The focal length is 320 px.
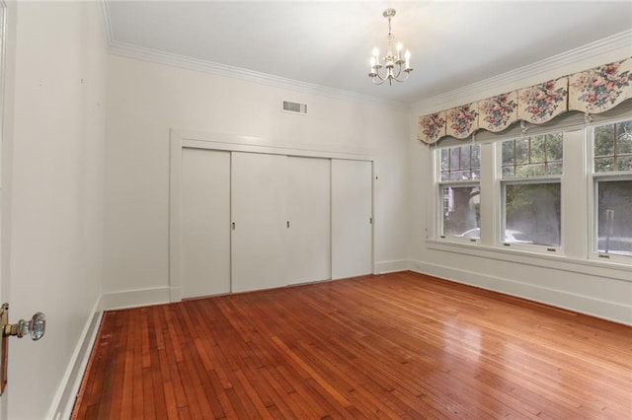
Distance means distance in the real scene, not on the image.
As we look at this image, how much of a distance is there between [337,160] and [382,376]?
138 inches

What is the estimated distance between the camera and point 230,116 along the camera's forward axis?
4.29m

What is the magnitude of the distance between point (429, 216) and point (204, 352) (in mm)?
4207

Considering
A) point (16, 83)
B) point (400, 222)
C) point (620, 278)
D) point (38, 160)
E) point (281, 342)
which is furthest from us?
point (400, 222)

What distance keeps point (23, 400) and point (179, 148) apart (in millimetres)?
3248

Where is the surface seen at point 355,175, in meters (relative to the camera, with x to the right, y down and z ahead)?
(0.65, -0.57, 5.34)

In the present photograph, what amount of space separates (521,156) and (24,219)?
198 inches

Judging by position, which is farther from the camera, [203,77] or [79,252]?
[203,77]

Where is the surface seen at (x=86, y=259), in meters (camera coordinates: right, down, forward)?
(-1.85, 0.40, 2.57)

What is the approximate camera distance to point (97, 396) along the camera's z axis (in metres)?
2.04

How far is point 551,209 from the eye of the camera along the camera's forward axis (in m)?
4.00

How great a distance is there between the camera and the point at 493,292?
4.47 m

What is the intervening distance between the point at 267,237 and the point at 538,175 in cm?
368

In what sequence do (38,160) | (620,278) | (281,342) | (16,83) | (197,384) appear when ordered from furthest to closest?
1. (620,278)
2. (281,342)
3. (197,384)
4. (38,160)
5. (16,83)

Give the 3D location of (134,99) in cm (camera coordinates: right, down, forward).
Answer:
(-212, -130, 374)

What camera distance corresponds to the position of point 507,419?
1826 millimetres

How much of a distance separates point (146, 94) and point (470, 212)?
4782mm

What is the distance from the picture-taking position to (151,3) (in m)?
2.90

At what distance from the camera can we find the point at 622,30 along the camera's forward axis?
3.26 meters

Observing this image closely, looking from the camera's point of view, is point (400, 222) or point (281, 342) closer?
point (281, 342)

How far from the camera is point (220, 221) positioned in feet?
13.9

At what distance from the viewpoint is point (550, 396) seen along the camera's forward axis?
205 cm

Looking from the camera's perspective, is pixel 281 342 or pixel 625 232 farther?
pixel 625 232
